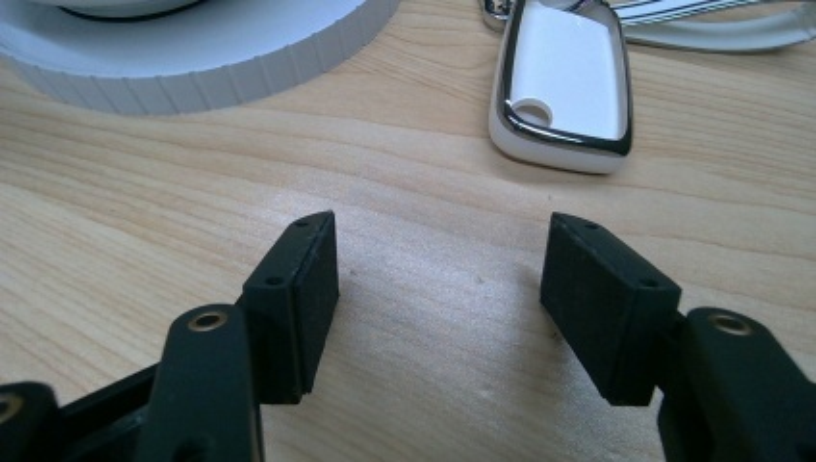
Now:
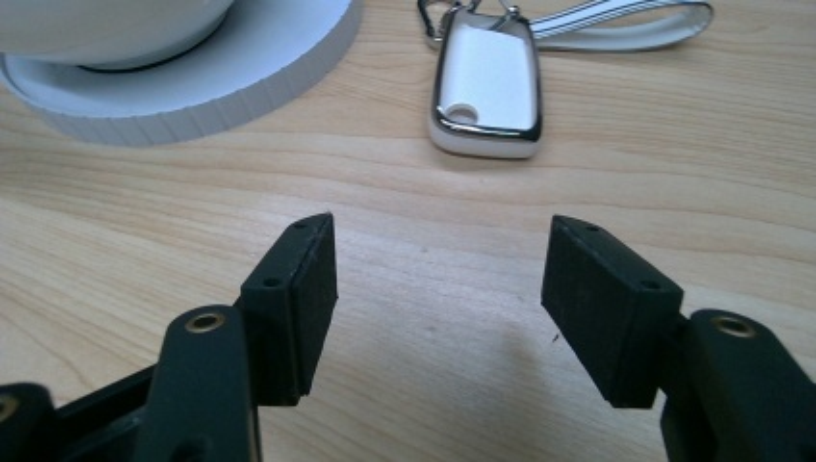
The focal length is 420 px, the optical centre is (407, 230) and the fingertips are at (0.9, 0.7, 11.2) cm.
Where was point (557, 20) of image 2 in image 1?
[644, 7]
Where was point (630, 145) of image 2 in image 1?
[730, 168]
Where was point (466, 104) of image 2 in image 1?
[538, 101]
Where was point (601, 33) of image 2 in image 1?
[691, 28]
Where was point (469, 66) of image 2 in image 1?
[542, 54]
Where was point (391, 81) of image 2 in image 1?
[440, 63]
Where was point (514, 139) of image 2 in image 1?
[595, 150]
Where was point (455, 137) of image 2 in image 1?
[522, 140]
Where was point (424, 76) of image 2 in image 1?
[480, 60]
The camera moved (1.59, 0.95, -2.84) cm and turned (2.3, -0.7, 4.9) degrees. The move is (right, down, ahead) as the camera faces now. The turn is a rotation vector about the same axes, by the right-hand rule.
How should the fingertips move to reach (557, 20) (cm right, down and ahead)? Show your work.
In image 1: (644, 7)
Lens distortion: small
With the camera's turn undone = (644, 7) rotated by (-2.3, 0.7, -4.9) degrees = (627, 8)
Shift in x = 627 − 557 = 70 px
Pixels from centre = 627 − 407 = 220 px
Depth = (focal length × move right − pixels from centre × move ahead) ÷ shift = (420 × 1.59 − 220 × (-2.84)) ÷ 70 = (667.8 − (-624.8)) ÷ 70 = 1292.6 ÷ 70 = 18.5 cm
Right of the camera = (x − centre x) × depth ÷ focal length = (557 − 407) × 18.5 ÷ 420 = 6.6 cm
Down from the camera = (y − centre y) × depth ÷ focal length = (20 − 230) × 18.5 ÷ 420 = -9.2 cm
Offset = (right, down, depth) − fingertips = (6.6, -9.2, 18.5) − (0.9, 0.7, 11.2) = (5.7, -9.9, 7.3) cm
Between the fingers? no
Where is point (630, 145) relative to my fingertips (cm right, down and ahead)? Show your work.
In image 1: (730, 168)
Lens distortion: small
With the camera's turn undone = (730, 168) rotated by (-2.3, 0.7, -4.9) degrees = (730, 157)
Shift in x = 730 − 630 = 100 px
Pixels from centre = 730 − 407 = 323 px
Depth = (focal length × move right − pixels from centre × move ahead) ÷ shift = (420 × 1.59 − 323 × (-2.84)) ÷ 100 = (667.8 − (-917.32)) ÷ 100 = 1585.12 ÷ 100 = 15.9 cm
Right of the camera = (x − centre x) × depth ÷ focal length = (630 − 407) × 15.9 ÷ 420 = 8.4 cm
Down from the camera = (y − centre y) × depth ÷ focal length = (145 − 230) × 15.9 ÷ 420 = -3.2 cm
Offset = (right, down, depth) − fingertips = (8.4, -3.2, 15.9) − (0.9, 0.7, 11.2) = (7.5, -3.9, 4.7) cm
Between the fingers? no
